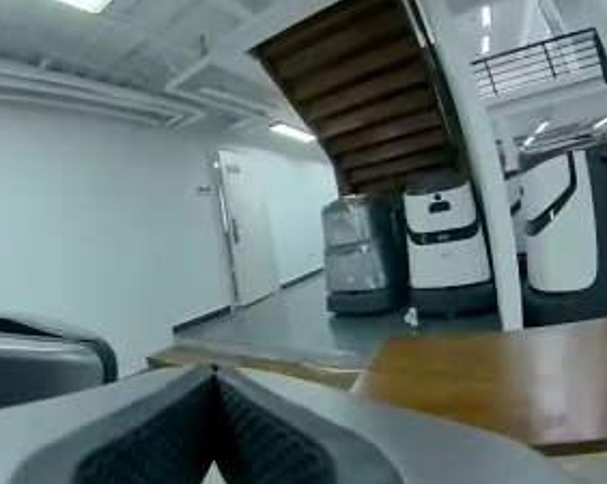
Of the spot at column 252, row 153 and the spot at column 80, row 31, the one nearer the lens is the spot at column 80, row 31.
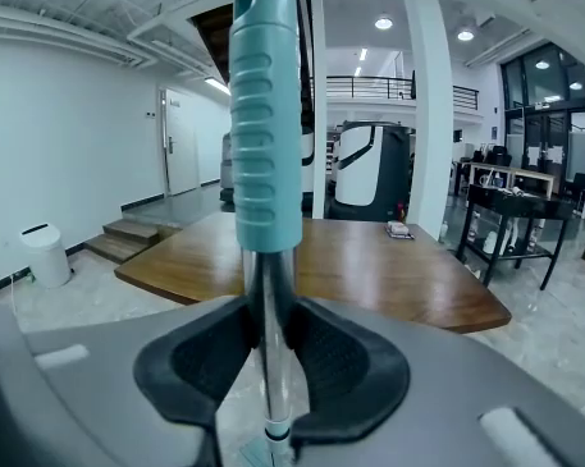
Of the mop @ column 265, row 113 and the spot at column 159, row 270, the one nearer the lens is the mop @ column 265, row 113.
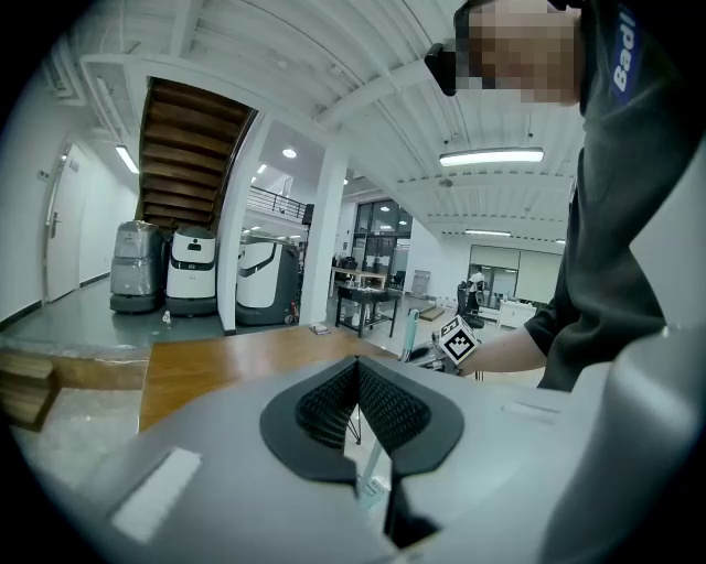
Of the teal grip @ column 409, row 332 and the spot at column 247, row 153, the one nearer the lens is the teal grip @ column 409, row 332.
